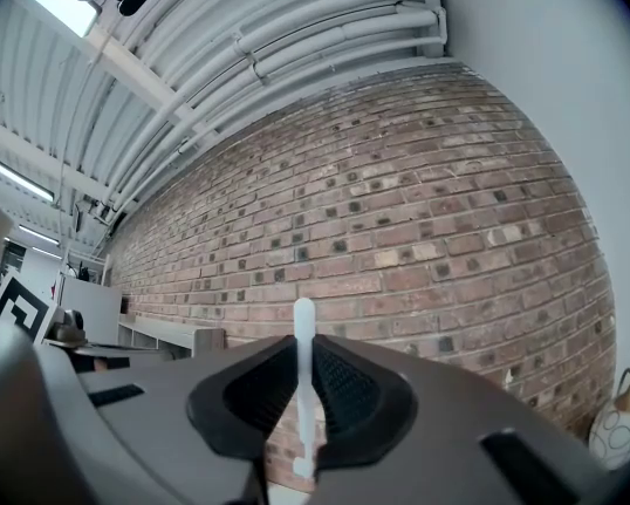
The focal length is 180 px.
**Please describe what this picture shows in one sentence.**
The picture shows a gripper with dark jaws holding a slender white object in an indoor space with a brick wall and a white ceiling lined with pipes.

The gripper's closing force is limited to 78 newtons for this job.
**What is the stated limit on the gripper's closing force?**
The gripper's closing force is limited to 78 newtons.

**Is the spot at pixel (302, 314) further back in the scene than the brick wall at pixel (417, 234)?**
No.

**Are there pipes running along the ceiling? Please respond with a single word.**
Yes

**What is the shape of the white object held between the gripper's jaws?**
The white object is long, thin and rod-like.

